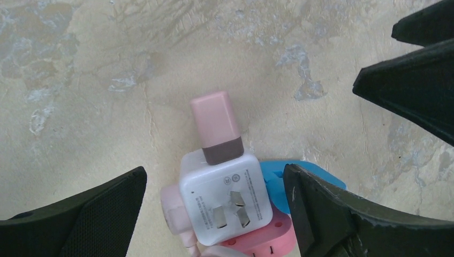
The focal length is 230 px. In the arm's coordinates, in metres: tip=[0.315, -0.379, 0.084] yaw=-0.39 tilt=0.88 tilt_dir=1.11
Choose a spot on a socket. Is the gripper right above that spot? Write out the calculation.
Socket: at (227, 201)
Spot straight below the gripper: (218, 167)
Gap right in the picture ≈ 0.006 m
Gap up in the picture ≈ -0.023 m
Picture right, in the arm's axes = (cos(yaw), sin(yaw)) = (cos(-0.39), sin(-0.39)) = (0.925, -0.380)
Picture up, in the arm's axes = (-sin(yaw), cos(yaw)) = (0.380, 0.925)
Move = gap right × picture right + gap up × picture up = 0.006 × (0.925, -0.380) + (-0.023) × (0.380, 0.925) = (-0.003, -0.024) m
New position = tip + move = (0.315, -0.379) + (-0.003, -0.024) = (0.312, -0.403) m
Distance to move = √((-0.003)² + (-0.024)²) = 0.024 m
Lined up (within 0.02 m)? 0.024 ≥ 0.02, so no
